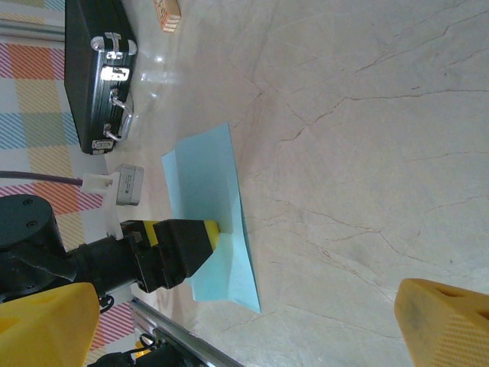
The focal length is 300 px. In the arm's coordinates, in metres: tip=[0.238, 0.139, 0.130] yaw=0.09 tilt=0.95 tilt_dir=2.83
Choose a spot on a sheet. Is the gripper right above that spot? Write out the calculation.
Sheet: pixel (205, 191)
Where the gripper would land: (419, 226)
Error right in the image ≈ -0.241 m
Error up in the image ≈ -0.009 m (measured parallel to the ground, though from here the point appears above the landing spot)
Image right, in the arm's axes = (cos(yaw), sin(yaw)) = (cos(0.09), sin(0.09)) = (0.996, 0.090)
Image up, in the arm's axes = (-sin(yaw), cos(yaw)) = (-0.090, 0.996)
Move = error right * image right + error up * image up = -0.241 * (0.996, 0.090) + (-0.009) * (-0.090, 0.996) = (-0.239, -0.031) m
Goal = tip + move = (0.238, 0.139) + (-0.239, -0.031) = (-0.001, 0.108) m
Length of the move = sqrt((-0.239)^2 + (-0.031)^2) = 0.241 m
Lined up (within 0.02 m)? 0.241 >= 0.02, so no
